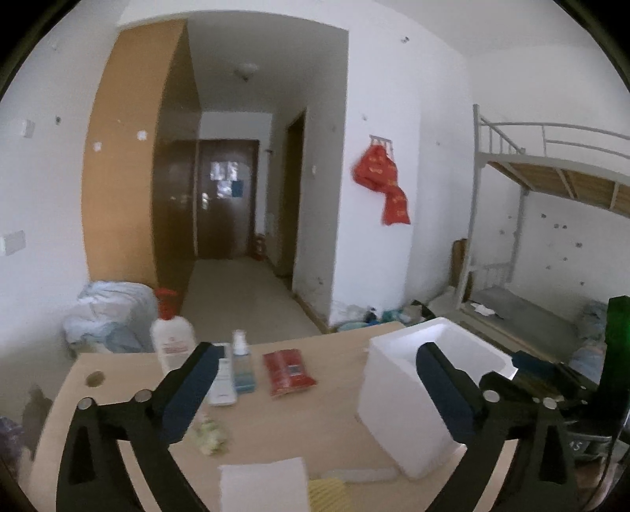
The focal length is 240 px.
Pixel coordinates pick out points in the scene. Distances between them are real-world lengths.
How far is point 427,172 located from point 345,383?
1929mm

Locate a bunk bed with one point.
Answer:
(525, 315)

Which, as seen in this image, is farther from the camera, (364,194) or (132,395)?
(364,194)

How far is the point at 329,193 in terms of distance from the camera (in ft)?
5.668

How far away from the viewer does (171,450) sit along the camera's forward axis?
0.243 metres

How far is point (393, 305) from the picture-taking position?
81.61 inches

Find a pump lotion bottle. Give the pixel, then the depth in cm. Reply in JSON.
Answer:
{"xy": [171, 338], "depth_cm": 35.3}

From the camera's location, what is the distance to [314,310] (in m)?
2.113

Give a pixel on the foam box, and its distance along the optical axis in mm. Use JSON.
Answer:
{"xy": [397, 397], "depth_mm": 266}

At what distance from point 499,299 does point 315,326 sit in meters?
1.535

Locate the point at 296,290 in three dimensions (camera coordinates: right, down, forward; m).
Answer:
(-0.213, 0.173, 2.550)

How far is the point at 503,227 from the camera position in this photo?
1.782 metres

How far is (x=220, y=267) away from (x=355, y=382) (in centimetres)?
336.7

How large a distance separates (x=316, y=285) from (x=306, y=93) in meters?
1.959

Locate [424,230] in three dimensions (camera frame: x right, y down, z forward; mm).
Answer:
(946, -377, 1950)

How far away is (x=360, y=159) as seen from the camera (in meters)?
1.534

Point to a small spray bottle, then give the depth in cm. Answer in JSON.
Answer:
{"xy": [241, 364], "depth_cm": 38.5}

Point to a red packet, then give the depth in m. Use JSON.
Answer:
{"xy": [287, 370], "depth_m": 0.424}

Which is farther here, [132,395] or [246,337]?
[246,337]

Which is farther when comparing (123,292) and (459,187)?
(459,187)

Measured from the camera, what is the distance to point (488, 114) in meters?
1.559

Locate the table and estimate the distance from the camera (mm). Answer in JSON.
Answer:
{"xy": [275, 417], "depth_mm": 353}

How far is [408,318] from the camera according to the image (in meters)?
1.893
